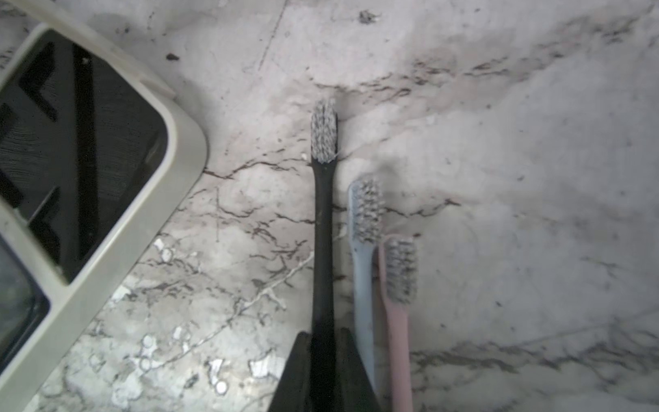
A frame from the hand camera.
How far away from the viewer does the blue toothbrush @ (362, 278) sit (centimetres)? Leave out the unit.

9.4

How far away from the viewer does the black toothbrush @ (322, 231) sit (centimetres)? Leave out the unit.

9.8

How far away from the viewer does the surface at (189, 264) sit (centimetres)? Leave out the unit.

11.0

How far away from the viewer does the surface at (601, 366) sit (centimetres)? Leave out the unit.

9.0

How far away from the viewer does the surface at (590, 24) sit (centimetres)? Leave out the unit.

9.7

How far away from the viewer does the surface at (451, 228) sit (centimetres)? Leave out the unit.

9.9

